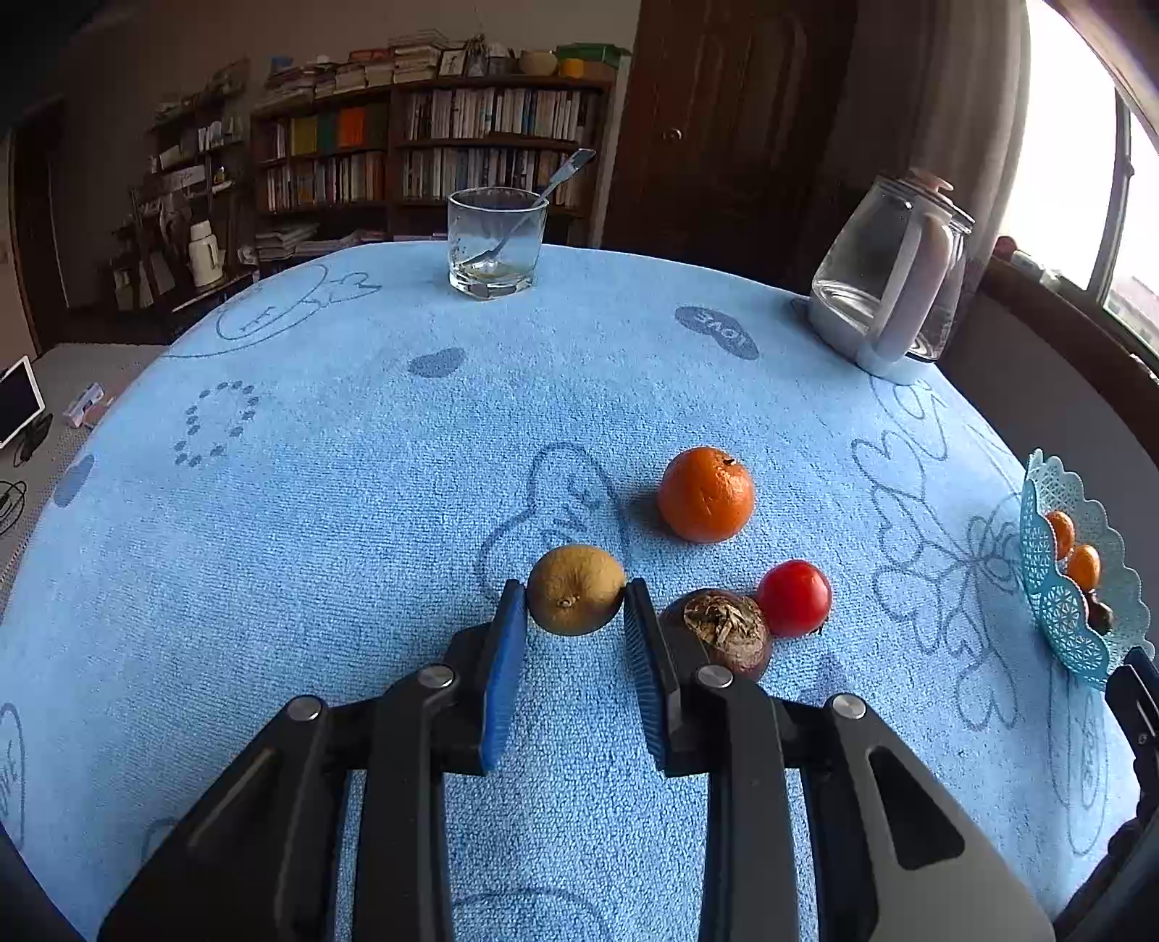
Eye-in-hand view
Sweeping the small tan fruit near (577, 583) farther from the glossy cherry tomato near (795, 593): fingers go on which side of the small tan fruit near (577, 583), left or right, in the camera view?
right
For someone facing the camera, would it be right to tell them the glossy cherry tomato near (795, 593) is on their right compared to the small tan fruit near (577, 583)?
no
